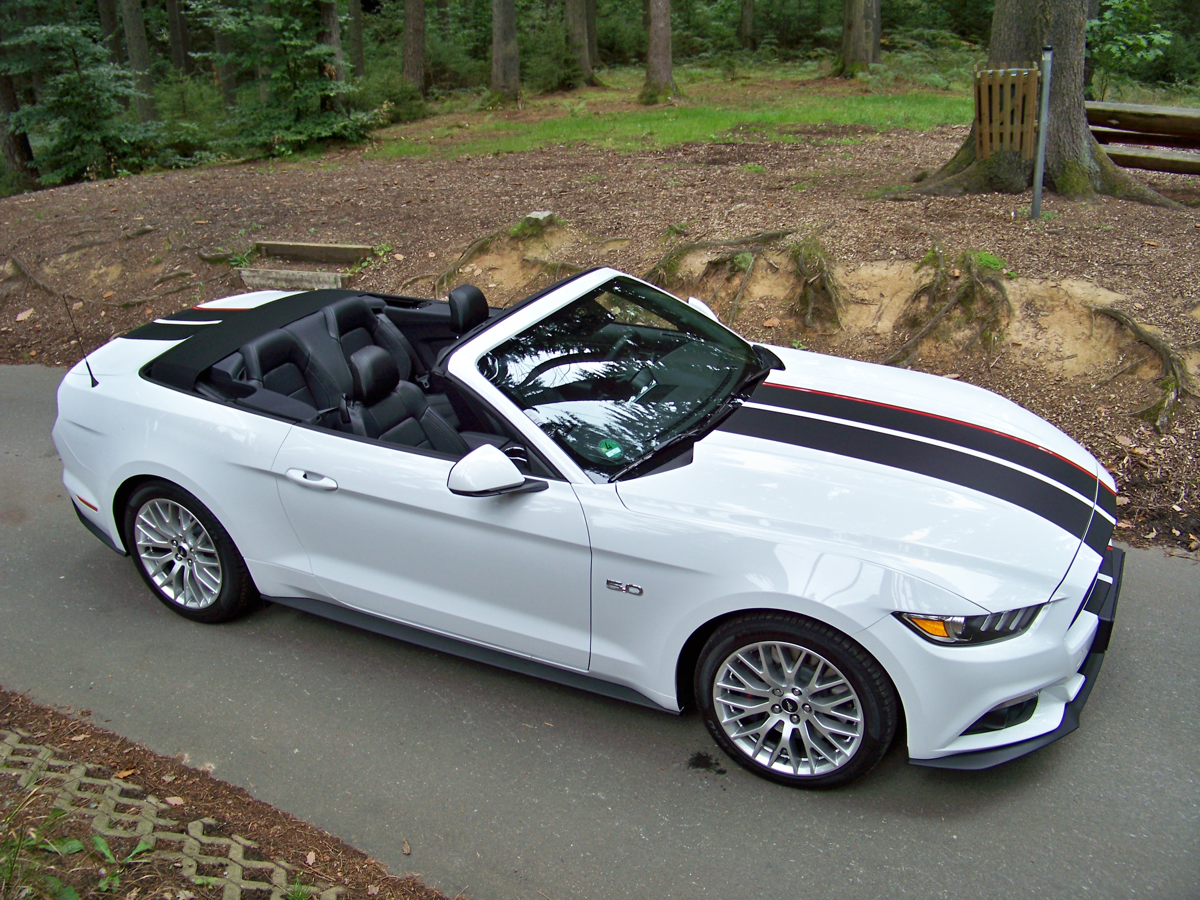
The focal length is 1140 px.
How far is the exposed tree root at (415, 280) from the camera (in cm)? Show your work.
Edge pixels: (396, 290), (438, 275)
Actual span: about 33.5 cm
Span in the image = sqrt((438 - 396)^2 + (290 - 275)^2) = 45 px
Distance = focal length * actual span / span in the image = 1140 * 33.5 / 45 = 848.7 cm
